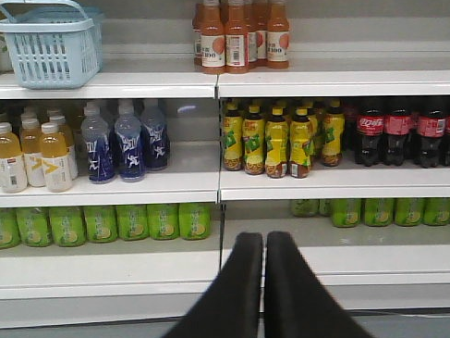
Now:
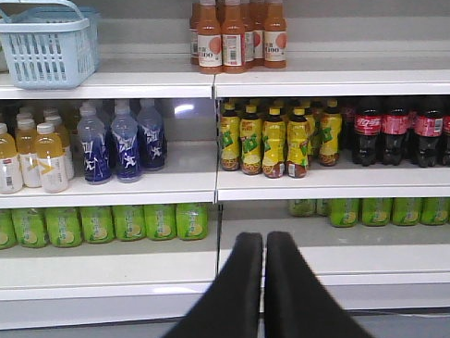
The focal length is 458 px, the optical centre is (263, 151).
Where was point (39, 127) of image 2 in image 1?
[43, 126]
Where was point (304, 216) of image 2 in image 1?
[306, 216]
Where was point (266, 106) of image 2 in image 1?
[269, 107]
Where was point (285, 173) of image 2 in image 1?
[288, 173]
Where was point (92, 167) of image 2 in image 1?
[96, 166]
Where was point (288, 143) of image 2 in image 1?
[291, 143]
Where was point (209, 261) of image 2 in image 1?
[211, 261]
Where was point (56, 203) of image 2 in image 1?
[60, 202]
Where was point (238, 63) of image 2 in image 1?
[241, 63]
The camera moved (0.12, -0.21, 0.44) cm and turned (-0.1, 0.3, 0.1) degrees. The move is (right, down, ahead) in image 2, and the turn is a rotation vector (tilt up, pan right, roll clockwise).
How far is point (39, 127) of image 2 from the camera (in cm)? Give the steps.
In image 1: (43, 126)
Lens distortion: small
Without the rotation = (43, 126) rotated by (0.1, -0.3, -0.1) degrees = (40, 126)
Disparity in x = 40 - 39 = 1 px, too small to triangulate
Depth: about 118.5 cm
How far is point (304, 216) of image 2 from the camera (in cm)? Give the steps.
In image 1: (306, 216)
Lens distortion: small
Without the rotation = (306, 216) rotated by (0.1, -0.3, -0.1) degrees = (304, 215)
Disparity in y = 215 - 216 = -1 px, too small to triangulate
Depth: about 161.9 cm
